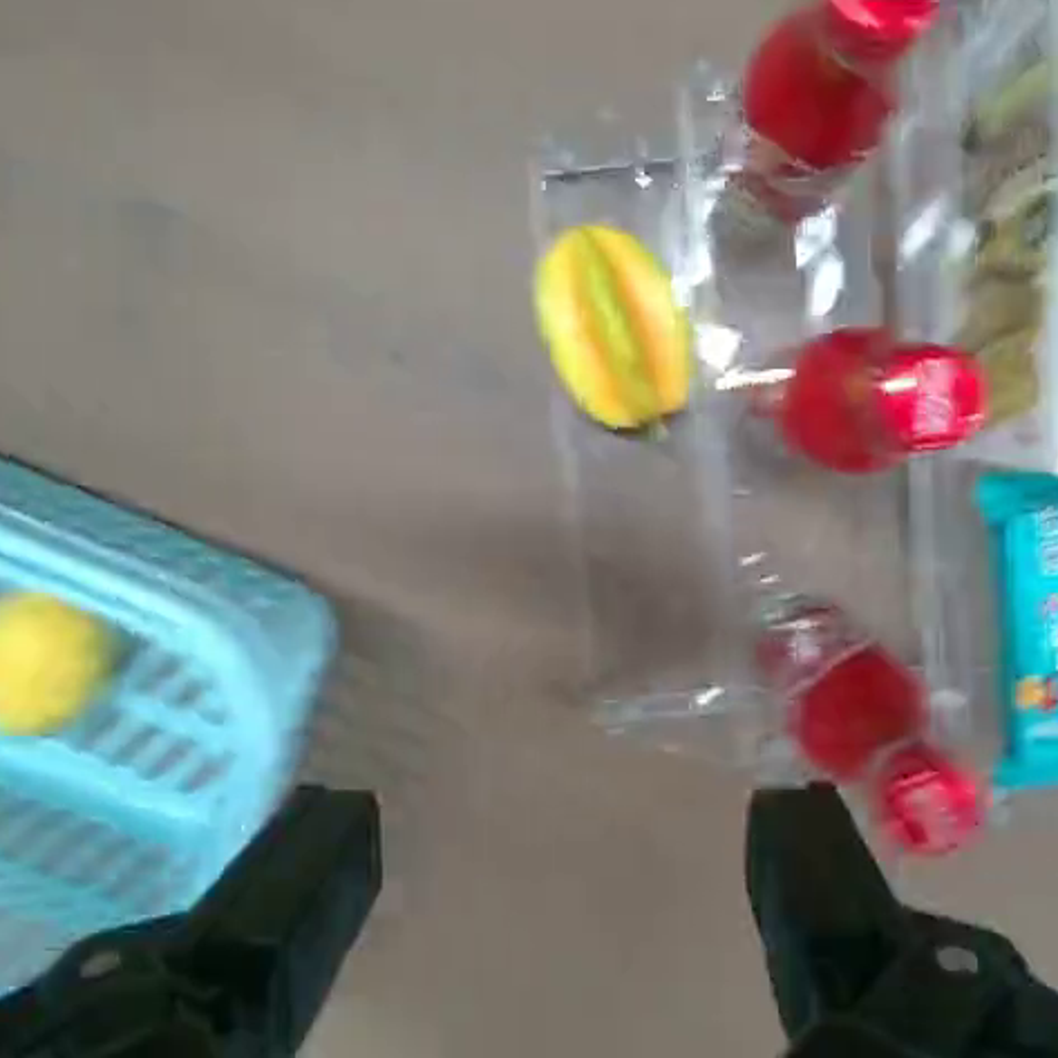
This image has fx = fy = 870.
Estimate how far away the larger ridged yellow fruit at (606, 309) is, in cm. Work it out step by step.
True size: about 10.3 cm
Edge pixels: (572, 228), (653, 422)
Size in the image = sqrt((653 - 572)^2 + (422 - 228)^2) = 210 px
Depth = focal length * true size / size in the image = 870 * 10.3 / 210 = 42.7 cm
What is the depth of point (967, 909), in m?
0.52
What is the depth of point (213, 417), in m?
0.48
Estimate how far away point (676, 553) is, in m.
0.49
